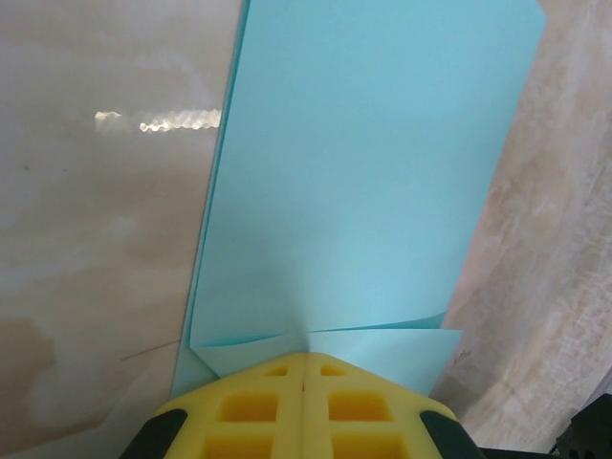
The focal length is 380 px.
> Could you estimate how far the paper at 363,172 is from the camera? Reply in plain English.
3 inches or so.
> How much distance separates the camera from the spot at 430,273? Reply in plain English.
It's roughly 5 inches from the lens.
> Of the spot at 477,218 and the spot at 157,440, which lies nearer to the camera? Reply in plain English.
Closer: the spot at 157,440
> What distance is there between the spot at 101,400 and the paper at 363,172? Reply in plain English.
About 3 inches, straight-line.
> For this image, determine the depth of the spot at 24,324. Reply in plain English.
That's 2 inches.
> Work out how far the spot at 537,374 is from the camera's viewpoint. Reply in plain English.
10 inches from the camera.
> How far from the camera would you say the spot at 173,386 is? Reply in plain English.
Estimated at 3 inches.
> Please give distance of the spot at 477,218 from the spot at 24,324. Reply in plain English.
That's roughly 5 inches.
